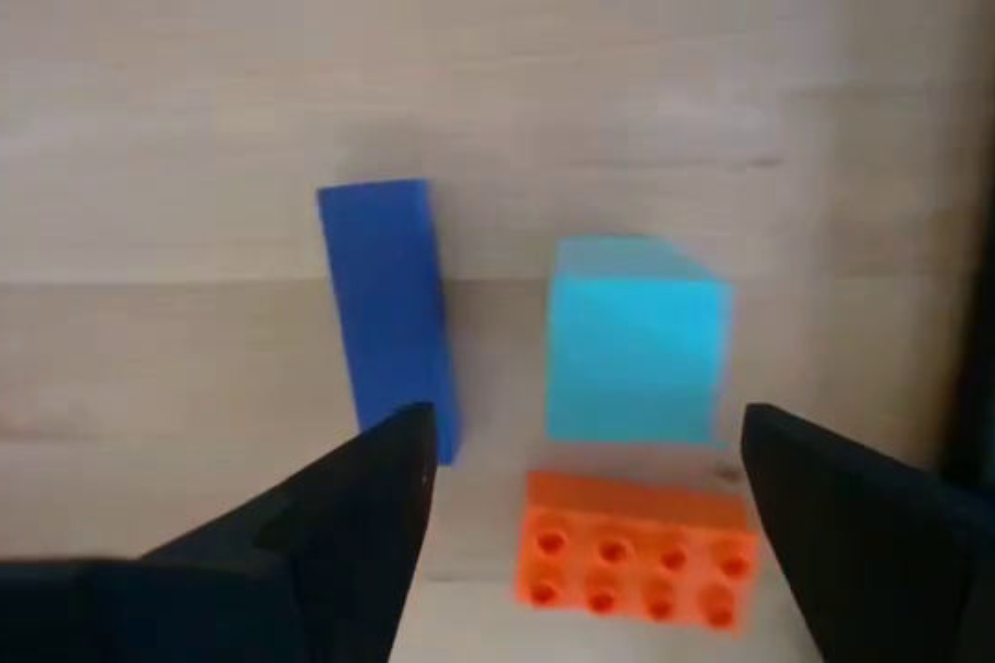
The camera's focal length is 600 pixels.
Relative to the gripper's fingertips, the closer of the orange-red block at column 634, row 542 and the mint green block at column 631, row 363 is the mint green block.
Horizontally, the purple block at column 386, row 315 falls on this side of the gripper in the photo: left
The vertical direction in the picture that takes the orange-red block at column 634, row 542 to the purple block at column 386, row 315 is up.
